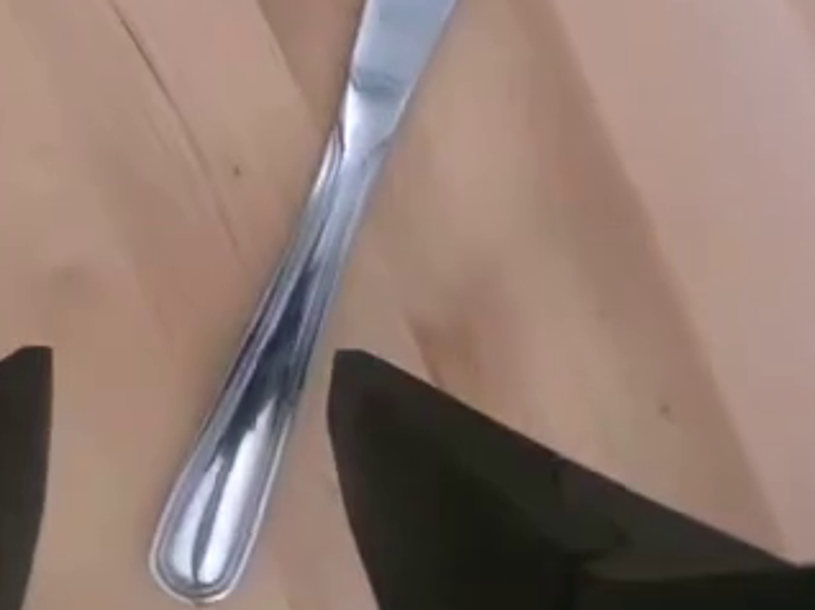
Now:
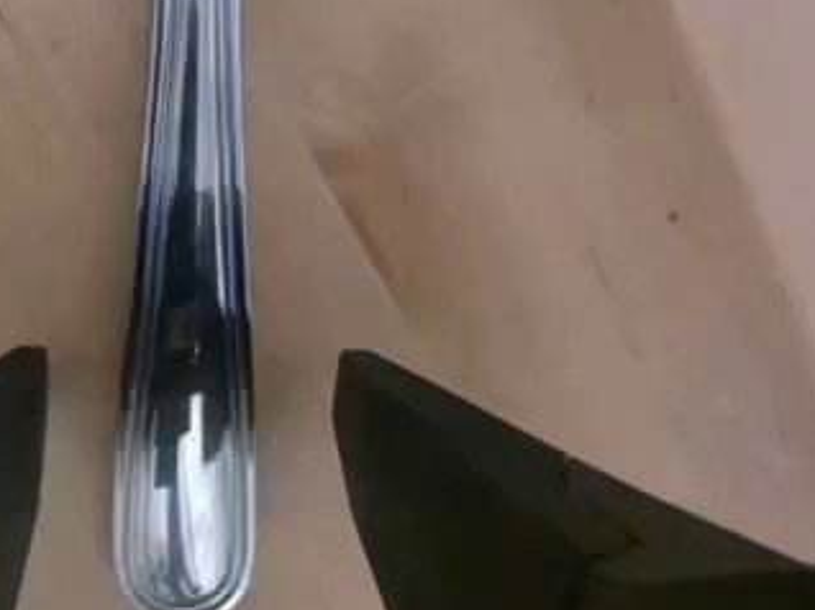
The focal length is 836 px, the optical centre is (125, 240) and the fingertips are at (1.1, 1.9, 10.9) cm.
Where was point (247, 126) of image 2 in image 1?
[343, 287]
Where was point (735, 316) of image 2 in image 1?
[709, 489]
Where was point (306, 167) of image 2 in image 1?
[403, 334]
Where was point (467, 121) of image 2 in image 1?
[519, 322]
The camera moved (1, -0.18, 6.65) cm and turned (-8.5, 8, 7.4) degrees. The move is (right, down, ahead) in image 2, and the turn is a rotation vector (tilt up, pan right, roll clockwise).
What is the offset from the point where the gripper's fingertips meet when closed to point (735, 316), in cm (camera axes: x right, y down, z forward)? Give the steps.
Same point in image 1: (709, 489)
Lens distortion: small
Without the rotation = (709, 489) rotated by (8.5, -8, -7.4) degrees = (555, 283)
Parallax in x = 555 - 735 = -180 px
Pixels from centre = 555 - 125 = 430 px
Depth = (focal length · move right - pixels from centre · move ahead) / parallax = (836 · 1 - 430 · 6.65) / (-180) = (836 - 2859.5) / (-180) = -2023.5 / (-180) = 11.2 cm
Right of the camera = (x - centre x) · depth / focal length = (735 - 125) · 11.2 / 836 = 8.2 cm
Down from the camera = (y - centre y) · depth / focal length = (316 - 240) · 11.2 / 836 = 1.0 cm
Offset = (right, down, depth) - fingertips = (8.2, 1.0, 11.2) - (1.1, 1.9, 10.9) = (7.1, -0.9, 0.3) cm
Between the fingers? no
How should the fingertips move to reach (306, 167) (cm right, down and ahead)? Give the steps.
Same point in image 1: (403, 334)
Lens distortion: small, but the point shifts too little to triangulate reliably
Depth ≈ 10.8 cm
Right of the camera = (x - centre x) · depth / focal length = (306 - 125) · 10.8 / 836 = 2.3 cm
Down from the camera = (y - centre y) · depth / focal length = (167 - 240) · 10.8 / 836 = -0.9 cm
Offset = (right, down, depth) - fingertips = (2.3, -0.9, 10.8) - (1.1, 1.9, 10.9) = (1.2, -2.8, -0.1) cm
Between the fingers? no
